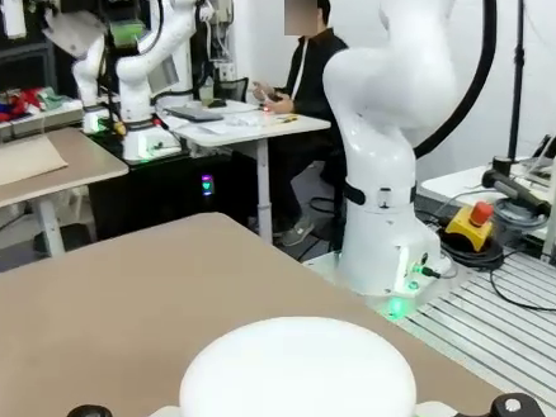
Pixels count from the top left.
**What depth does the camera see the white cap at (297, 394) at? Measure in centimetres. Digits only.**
10

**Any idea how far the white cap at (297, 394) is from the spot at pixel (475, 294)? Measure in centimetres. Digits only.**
73

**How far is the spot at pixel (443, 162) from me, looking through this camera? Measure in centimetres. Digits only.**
288

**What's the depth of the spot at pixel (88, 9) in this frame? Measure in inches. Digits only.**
15

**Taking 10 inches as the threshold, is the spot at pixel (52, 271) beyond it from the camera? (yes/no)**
Yes.

